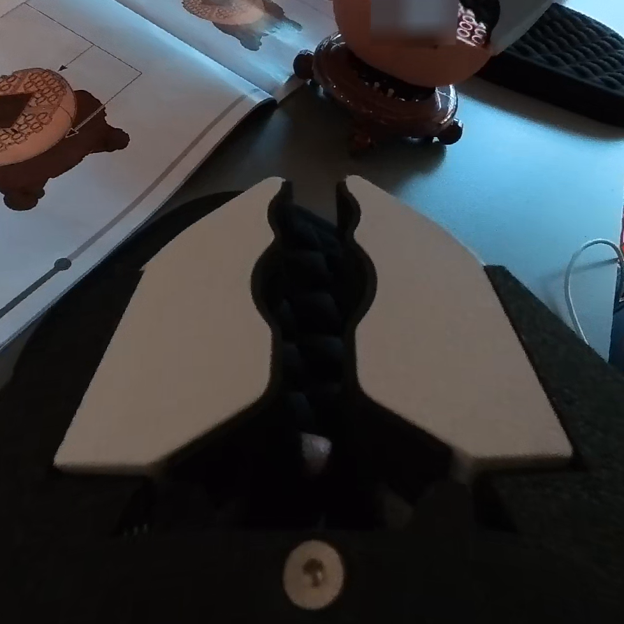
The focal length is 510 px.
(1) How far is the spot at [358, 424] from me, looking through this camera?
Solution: It's about 8.1 centimetres away.
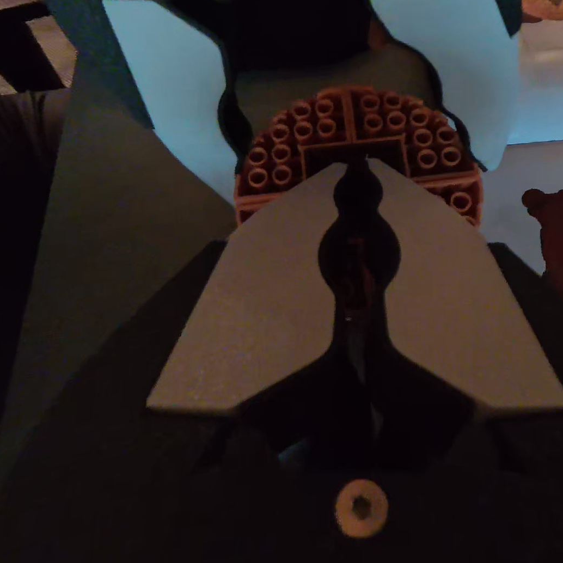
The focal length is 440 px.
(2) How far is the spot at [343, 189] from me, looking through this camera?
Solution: It's about 11.4 centimetres away.
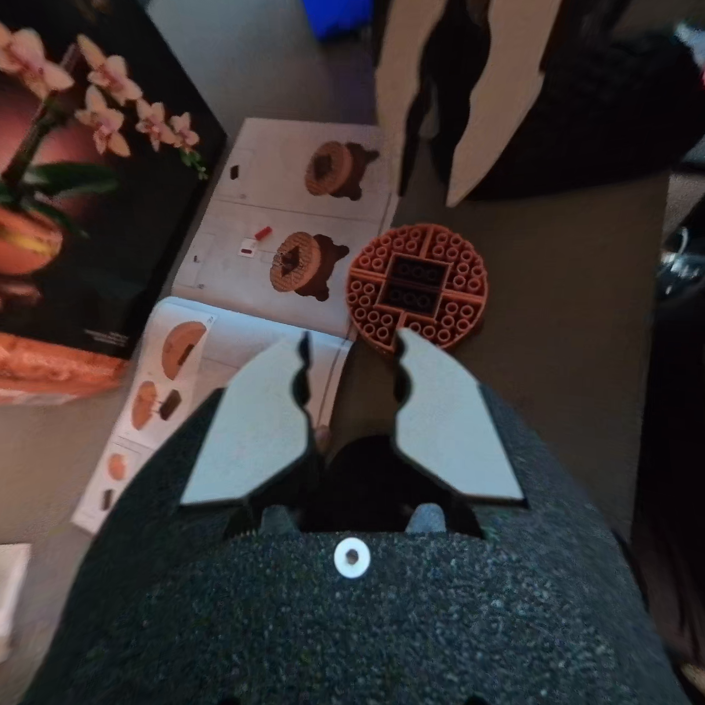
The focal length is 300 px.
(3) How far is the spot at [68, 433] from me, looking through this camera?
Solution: It's about 25.2 centimetres away.
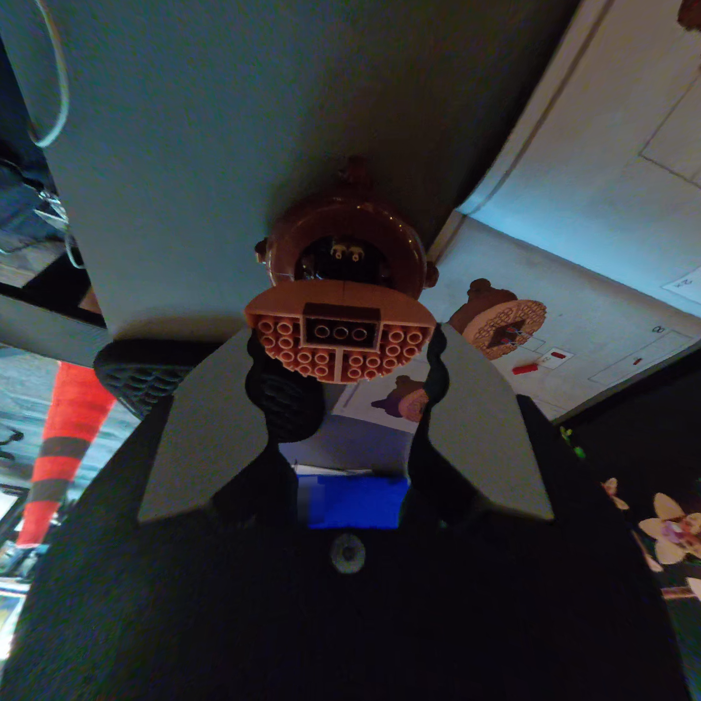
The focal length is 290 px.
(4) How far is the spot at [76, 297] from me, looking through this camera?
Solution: It's about 36.1 centimetres away.
